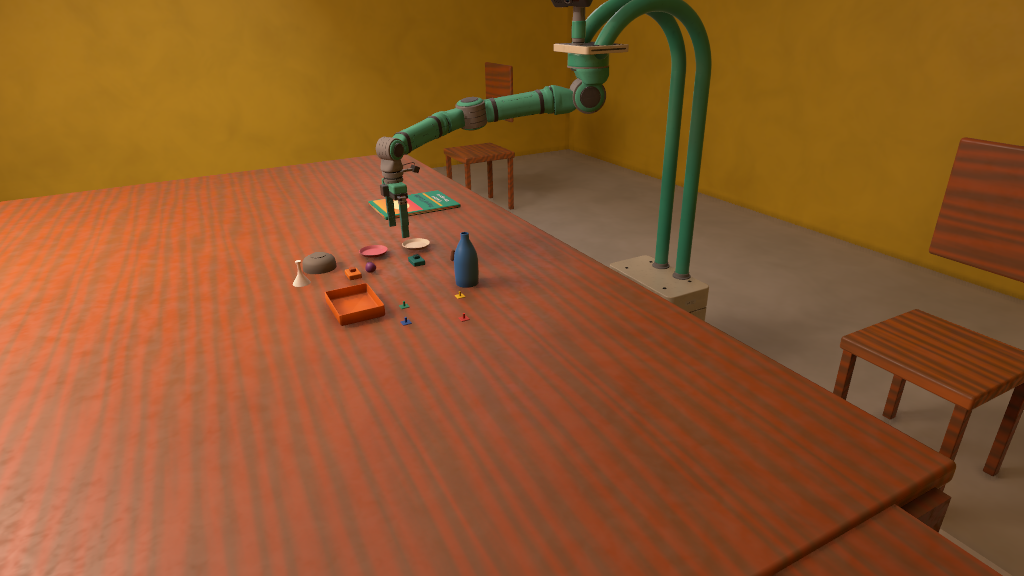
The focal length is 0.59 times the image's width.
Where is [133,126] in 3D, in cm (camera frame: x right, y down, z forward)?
(-312.0, -133.1, 509.3)

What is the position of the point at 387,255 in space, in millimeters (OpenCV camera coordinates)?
(-442, -115, 2192)

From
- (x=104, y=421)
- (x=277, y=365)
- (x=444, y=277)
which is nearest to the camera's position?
(x=104, y=421)

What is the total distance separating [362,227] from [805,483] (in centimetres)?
185.7

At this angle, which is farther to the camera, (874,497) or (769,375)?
(769,375)

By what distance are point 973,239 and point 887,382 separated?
88.0cm

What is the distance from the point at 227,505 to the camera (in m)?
1.11

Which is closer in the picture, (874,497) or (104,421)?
(874,497)

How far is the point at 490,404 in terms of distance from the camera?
1.37 metres

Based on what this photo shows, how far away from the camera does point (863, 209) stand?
13.719 ft

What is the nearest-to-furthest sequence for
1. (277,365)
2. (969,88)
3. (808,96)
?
(277,365) → (969,88) → (808,96)

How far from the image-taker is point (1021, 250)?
6.533ft

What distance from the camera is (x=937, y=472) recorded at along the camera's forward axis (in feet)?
3.79

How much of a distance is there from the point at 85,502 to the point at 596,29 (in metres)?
2.06

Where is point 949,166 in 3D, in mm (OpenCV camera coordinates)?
(2588, -719, 3654)

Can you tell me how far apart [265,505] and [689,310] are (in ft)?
6.58

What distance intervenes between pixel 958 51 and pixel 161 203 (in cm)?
428.1

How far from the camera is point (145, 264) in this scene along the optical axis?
2154 mm

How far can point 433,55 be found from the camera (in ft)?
19.86

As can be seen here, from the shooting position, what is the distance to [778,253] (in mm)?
4162

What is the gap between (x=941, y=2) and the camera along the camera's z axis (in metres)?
3.51

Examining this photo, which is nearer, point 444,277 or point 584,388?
point 584,388

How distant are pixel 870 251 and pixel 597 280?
308.1 centimetres
